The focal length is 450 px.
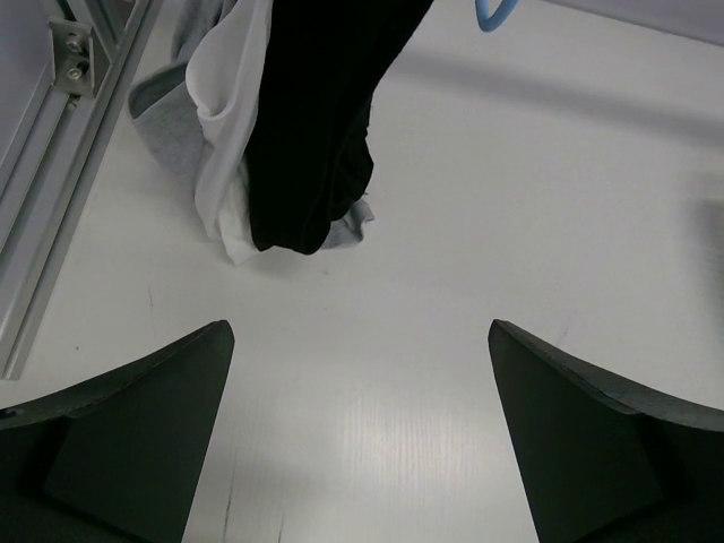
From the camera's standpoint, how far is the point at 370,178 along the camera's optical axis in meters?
0.432

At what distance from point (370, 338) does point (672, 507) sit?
13.15 inches

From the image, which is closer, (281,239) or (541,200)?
(281,239)

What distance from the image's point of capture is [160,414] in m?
0.099

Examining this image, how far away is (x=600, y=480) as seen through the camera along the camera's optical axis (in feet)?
0.266

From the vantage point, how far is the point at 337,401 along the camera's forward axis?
372 mm

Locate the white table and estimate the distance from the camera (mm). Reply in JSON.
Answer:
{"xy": [509, 226], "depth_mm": 462}

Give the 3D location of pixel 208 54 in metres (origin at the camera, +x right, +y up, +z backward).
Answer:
(-0.080, 0.115, -0.227)

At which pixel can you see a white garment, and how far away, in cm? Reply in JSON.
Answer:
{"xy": [220, 147], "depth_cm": 28.2}

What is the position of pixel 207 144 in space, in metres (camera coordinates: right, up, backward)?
(-0.101, 0.086, -0.284)

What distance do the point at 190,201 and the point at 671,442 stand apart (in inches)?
16.16

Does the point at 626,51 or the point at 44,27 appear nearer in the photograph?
the point at 44,27

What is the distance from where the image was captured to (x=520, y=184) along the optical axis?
0.483 meters

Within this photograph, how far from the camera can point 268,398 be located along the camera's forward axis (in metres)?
0.363

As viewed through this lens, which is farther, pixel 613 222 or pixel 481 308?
pixel 613 222

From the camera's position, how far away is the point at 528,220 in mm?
469

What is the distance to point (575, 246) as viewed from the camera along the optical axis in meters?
0.469

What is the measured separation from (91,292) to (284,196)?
19.1cm

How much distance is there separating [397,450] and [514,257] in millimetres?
222
